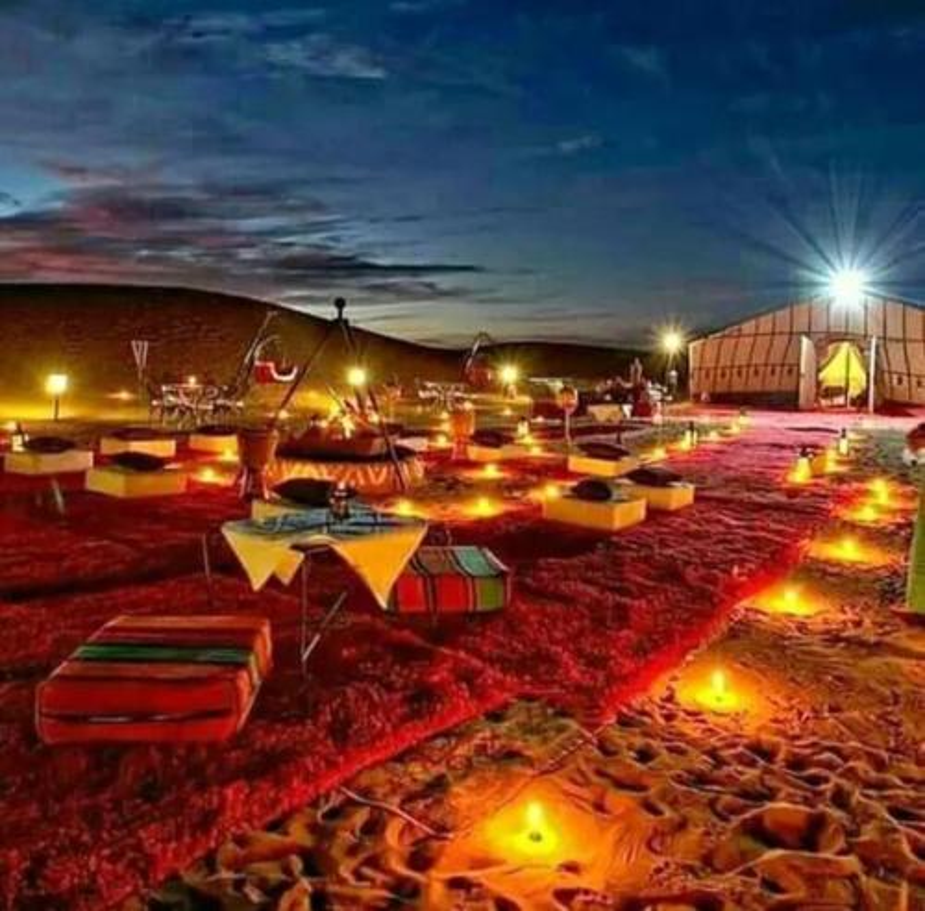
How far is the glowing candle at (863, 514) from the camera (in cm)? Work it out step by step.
Endpoints: (852, 511), (880, 514)
True span ≈ 27.7 cm
Apparent span = √((880 − 852)² + (514 − 511)²) = 28 px
Focal length ≈ 940 px
Distance from the camera = focal length × true span ÷ apparent span = 940 × 27.7 ÷ 28 = 929.9 cm
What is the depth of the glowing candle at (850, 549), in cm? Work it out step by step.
Endpoints: (849, 537), (849, 562)
True span ≈ 19.9 cm
Apparent span = 562 − 537 = 25 px
Distance from the camera = focal length × true span ÷ apparent span = 940 × 19.9 ÷ 25 = 748.2 cm
